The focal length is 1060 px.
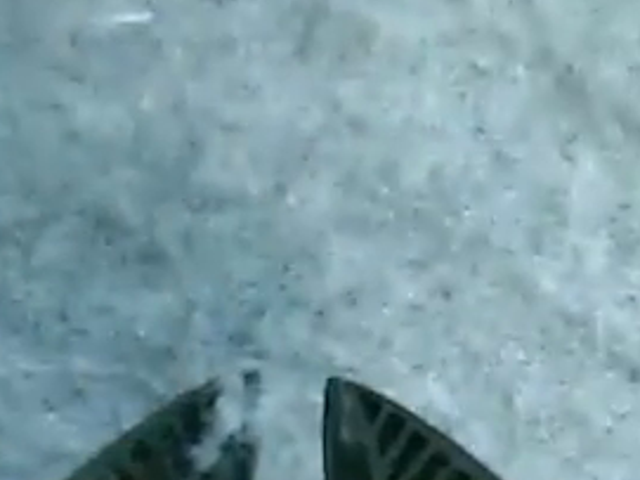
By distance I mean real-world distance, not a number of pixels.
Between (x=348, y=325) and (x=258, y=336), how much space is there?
0.011m

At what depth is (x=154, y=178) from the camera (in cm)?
13.2

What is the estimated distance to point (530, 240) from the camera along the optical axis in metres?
0.135

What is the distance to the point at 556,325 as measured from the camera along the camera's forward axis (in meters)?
0.135

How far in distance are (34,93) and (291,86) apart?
0.031 m

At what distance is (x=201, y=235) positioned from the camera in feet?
0.432

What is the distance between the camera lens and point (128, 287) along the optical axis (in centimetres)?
13.1

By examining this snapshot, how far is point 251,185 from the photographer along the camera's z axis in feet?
0.436

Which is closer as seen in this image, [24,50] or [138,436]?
[138,436]

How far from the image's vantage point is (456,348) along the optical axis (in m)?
0.133

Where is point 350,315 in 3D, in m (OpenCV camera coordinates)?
(0.004, 0.009, 0.133)

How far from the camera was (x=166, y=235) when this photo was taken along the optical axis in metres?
0.131

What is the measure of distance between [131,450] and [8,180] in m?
0.040

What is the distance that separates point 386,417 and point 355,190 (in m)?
0.031

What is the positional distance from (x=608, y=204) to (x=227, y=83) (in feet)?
0.168

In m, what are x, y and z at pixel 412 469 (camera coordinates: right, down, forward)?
(0.009, 0.023, 0.108)

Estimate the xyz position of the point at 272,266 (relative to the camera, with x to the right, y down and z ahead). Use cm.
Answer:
(-0.6, 0.3, 13.2)

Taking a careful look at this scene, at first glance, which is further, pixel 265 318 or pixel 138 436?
pixel 265 318

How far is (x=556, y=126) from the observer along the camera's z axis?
0.136 m
